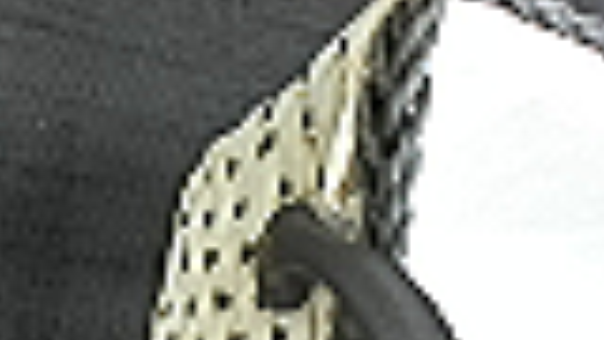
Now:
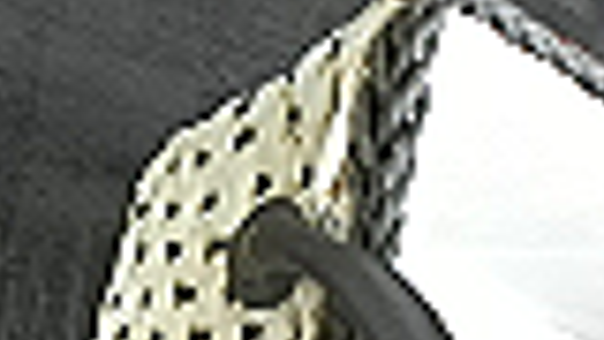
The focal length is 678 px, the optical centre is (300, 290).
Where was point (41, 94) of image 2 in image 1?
[76, 190]
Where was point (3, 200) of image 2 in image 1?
[42, 314]
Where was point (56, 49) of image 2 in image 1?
[89, 138]
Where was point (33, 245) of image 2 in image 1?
out of view
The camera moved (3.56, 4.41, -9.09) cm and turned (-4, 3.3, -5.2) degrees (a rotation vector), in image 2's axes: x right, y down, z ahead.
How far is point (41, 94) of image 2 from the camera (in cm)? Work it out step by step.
In image 1: (76, 190)
Lens distortion: small
Corrected for the turn = (76, 190) rotated by (4, -3.3, 5.2) degrees = (41, 116)
Disparity in y = 116 − 94 = 22 px
Pixels from centre = 116 − 290 = -174 px
Depth = (focal length × move down − pixels from centre × move ahead) ÷ disparity = (678 × 4.41 − (-174) × (-9.09)) ÷ 22 = (2989.98 − 1581.66) ÷ 22 = 1408.32 ÷ 22 = 64.0 cm
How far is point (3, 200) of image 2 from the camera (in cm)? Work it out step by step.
In image 1: (42, 314)
Lens distortion: small
Corrected for the turn = (42, 314) rotated by (4, -3.3, 5.2) degrees = (-3, 241)
Disparity in y = 241 − 200 = 41 px
Pixels from centre = 241 − 290 = -49 px
Depth = (focal length × move down − pixels from centre × move ahead) ÷ disparity = (678 × 4.41 − (-49) × (-9.09)) ÷ 41 = (2989.98 − 445.41) ÷ 41 = 2544.57 ÷ 41 = 62.1 cm
